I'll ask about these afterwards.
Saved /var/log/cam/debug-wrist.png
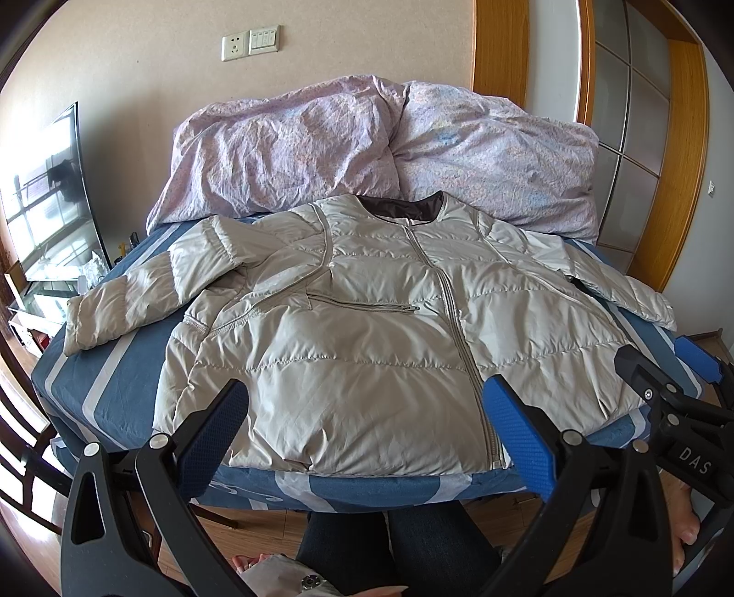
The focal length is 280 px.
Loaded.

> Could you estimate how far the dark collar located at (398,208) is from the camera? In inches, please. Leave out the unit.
22.1
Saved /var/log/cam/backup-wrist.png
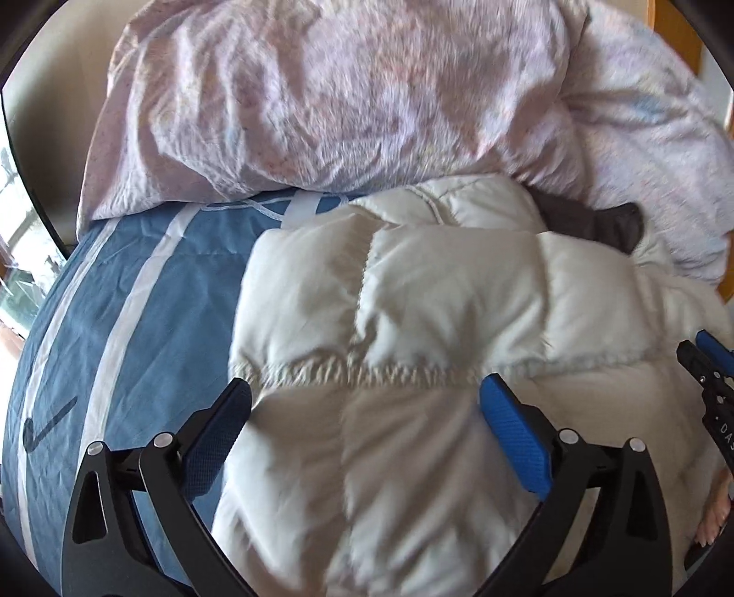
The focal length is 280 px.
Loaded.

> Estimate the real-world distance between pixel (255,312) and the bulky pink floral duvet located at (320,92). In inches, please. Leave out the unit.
6.6
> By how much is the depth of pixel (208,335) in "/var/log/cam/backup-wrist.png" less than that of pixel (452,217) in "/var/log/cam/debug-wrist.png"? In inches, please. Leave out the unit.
15.2
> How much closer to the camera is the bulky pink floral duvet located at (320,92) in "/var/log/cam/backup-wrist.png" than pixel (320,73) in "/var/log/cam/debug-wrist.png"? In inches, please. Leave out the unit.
15.0
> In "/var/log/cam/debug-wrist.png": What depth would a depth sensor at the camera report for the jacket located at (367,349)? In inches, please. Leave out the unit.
9.7
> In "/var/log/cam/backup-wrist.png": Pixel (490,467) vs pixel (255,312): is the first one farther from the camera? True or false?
False.
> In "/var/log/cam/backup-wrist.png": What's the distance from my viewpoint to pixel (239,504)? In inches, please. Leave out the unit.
3.3
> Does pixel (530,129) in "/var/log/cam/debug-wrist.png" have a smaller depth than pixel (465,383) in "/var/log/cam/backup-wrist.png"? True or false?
False.
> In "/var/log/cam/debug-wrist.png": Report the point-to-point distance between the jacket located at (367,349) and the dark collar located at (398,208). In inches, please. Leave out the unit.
15.6
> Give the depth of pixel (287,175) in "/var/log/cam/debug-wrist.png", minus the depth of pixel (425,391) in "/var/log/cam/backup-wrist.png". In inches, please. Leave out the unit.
16.9
